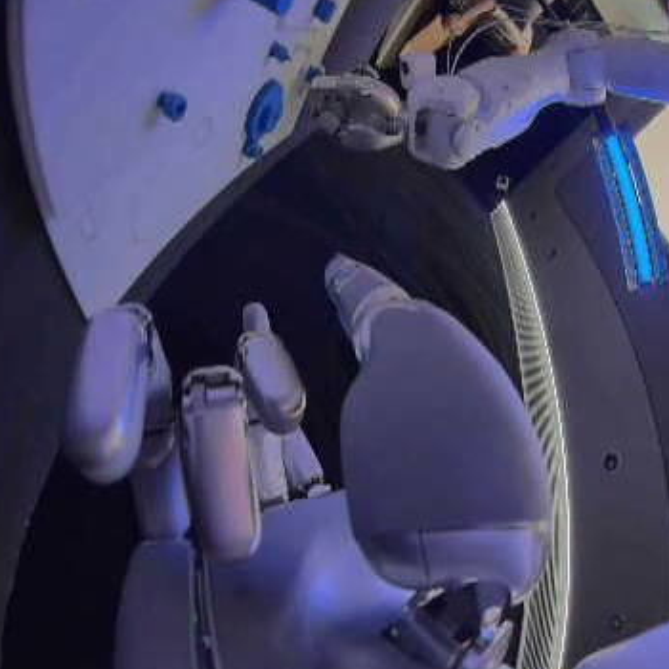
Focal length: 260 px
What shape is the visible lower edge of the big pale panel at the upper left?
It tapers down to a pointed corner.

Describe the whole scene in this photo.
A pale robotic hand with jointed fingers reaches over a dark surface under bluish light. A pale panel with blue pieces on it is at the upper left, and another robotic arm and hand are at the top right. A bright curved strip and a glowing blue light run along the right side.

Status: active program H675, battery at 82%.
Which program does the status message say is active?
H675

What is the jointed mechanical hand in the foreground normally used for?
Gripping and handling objects

Which is more close to camera, the spot at column 216, row 213 or the spot at column 186, row 132?
the spot at column 186, row 132

Please report the distance between the lens and the board at column 132, row 117. In centimeters, please.
9.5 cm

